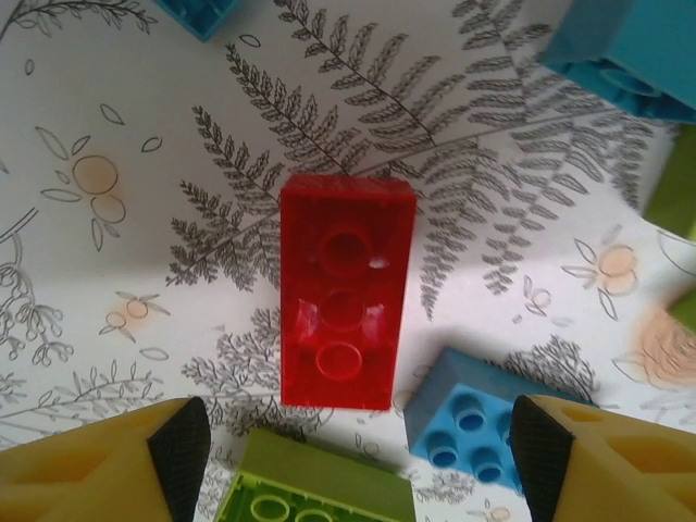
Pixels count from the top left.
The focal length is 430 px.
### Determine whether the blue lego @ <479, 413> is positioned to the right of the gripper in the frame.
Yes

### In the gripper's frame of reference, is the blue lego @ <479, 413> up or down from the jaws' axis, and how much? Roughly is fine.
2 centimetres down

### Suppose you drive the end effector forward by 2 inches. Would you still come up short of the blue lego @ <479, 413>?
No

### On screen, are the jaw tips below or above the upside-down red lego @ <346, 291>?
Below

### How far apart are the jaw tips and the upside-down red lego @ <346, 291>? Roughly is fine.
3 centimetres

